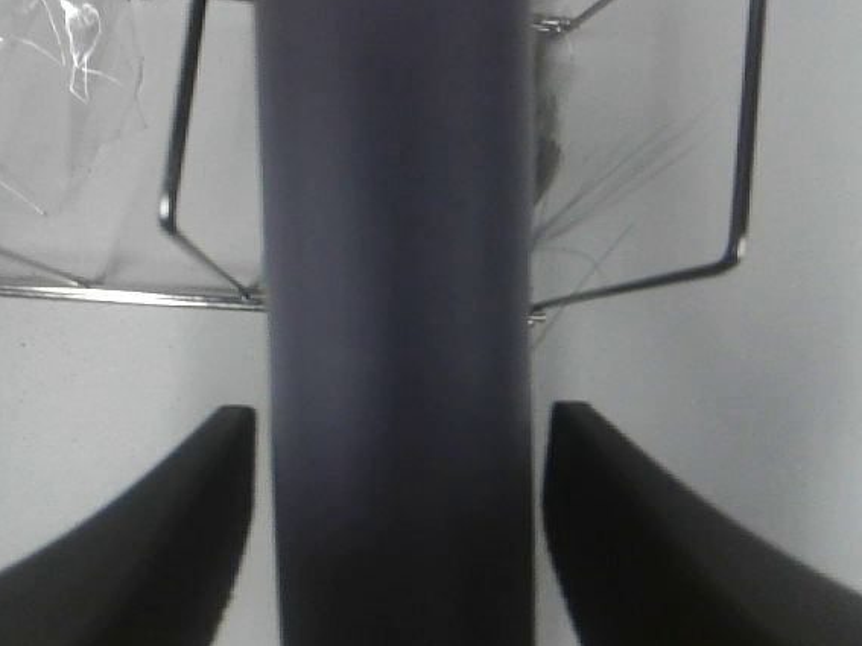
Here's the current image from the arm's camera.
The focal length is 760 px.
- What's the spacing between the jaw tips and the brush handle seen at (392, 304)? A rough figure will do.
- 3 centimetres in a straight line.
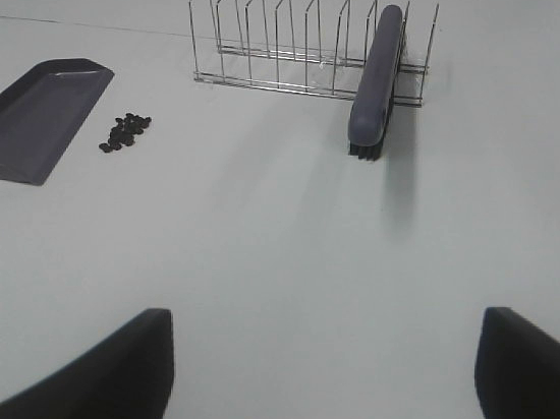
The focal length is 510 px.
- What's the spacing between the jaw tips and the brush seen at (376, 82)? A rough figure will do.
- 36 centimetres in a straight line.
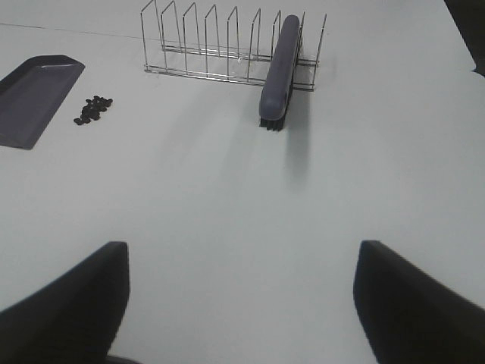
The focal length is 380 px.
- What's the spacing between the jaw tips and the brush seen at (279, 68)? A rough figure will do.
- 37 centimetres in a straight line.
